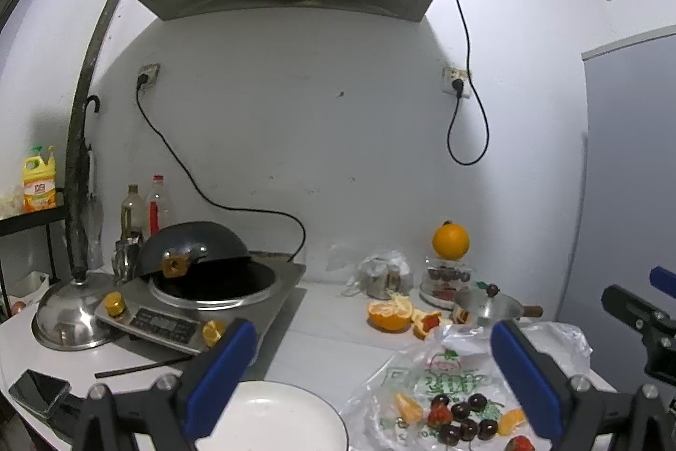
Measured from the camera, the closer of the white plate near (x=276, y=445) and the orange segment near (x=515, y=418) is the white plate.
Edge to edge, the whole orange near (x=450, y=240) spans 90 mm.
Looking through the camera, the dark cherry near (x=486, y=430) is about 284 mm away.
